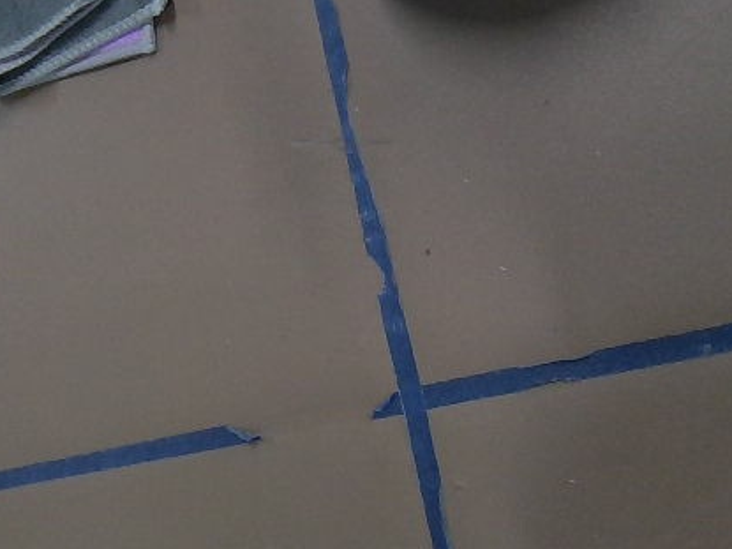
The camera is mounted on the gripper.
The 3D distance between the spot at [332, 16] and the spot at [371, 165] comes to sixty-seven millimetres.
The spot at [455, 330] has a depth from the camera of three hundred thirty millimetres.
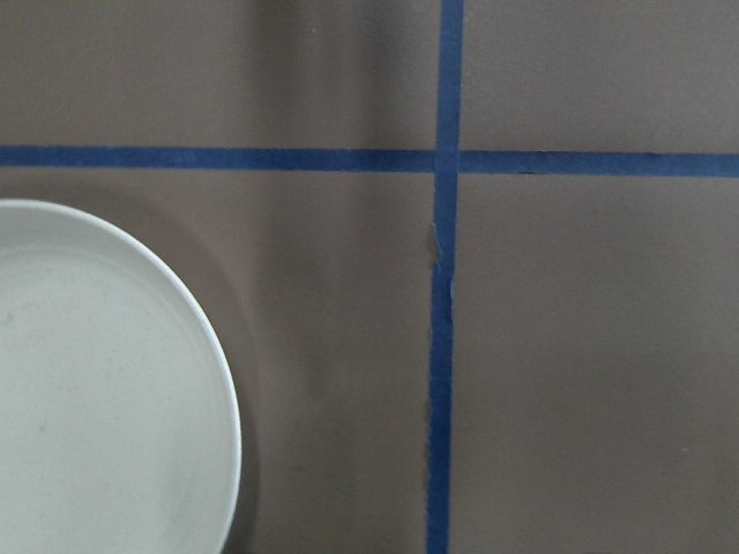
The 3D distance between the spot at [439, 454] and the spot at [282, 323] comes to ninety-two millimetres.
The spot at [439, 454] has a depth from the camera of two hundred thirty-eight millimetres.
